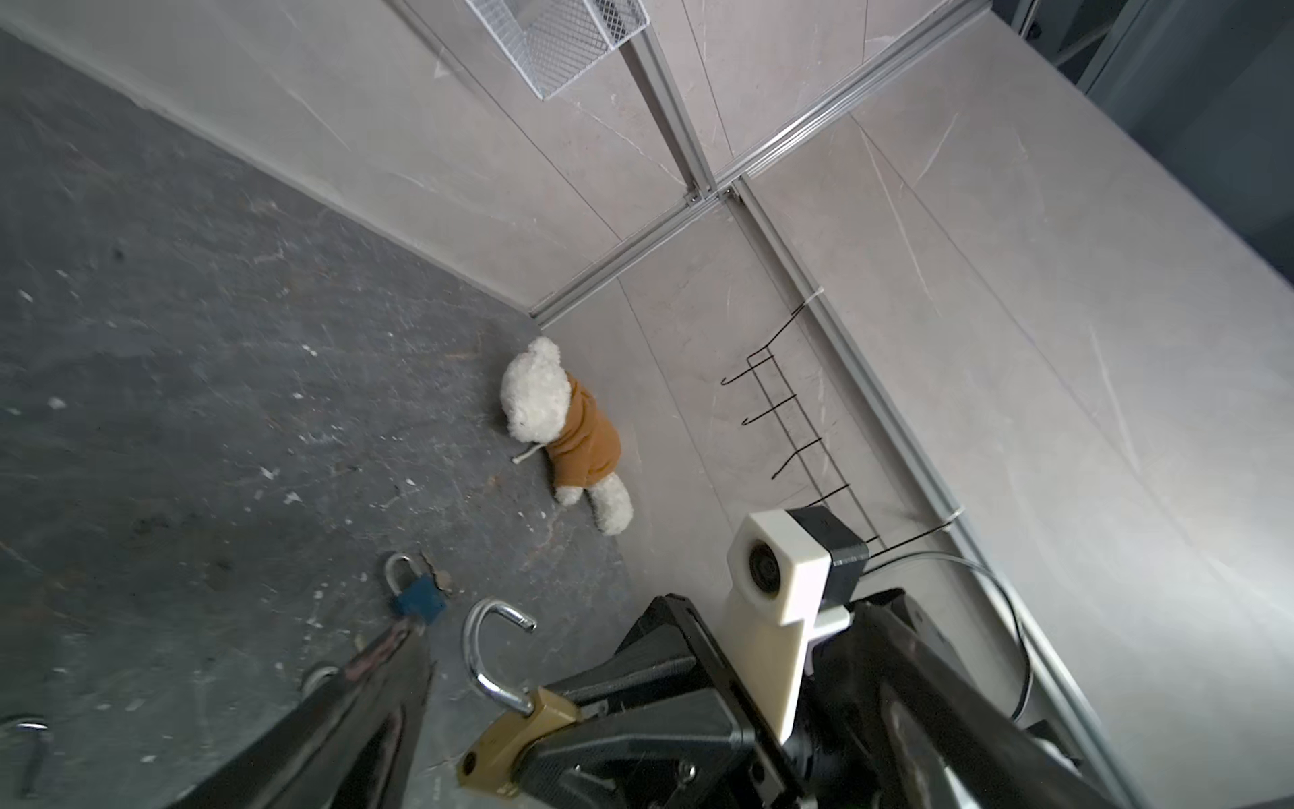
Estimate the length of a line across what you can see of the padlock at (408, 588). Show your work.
Real size ~ 6.1 cm
Endpoints: (384, 564), (436, 616)
Apparent size = sqrt((436 - 384)**2 + (616 - 564)**2) = 74 px
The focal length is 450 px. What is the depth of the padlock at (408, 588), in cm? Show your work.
Depth = focal length * real size / apparent size = 450 * 6.1 / 74 = 37.1 cm
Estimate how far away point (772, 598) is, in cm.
17.6
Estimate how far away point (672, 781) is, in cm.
17.2
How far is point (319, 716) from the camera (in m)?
0.069
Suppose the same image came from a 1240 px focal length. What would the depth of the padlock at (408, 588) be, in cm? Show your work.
Depth = focal length * real size / apparent size = 1240 * 6.1 / 74 = 102.2 cm
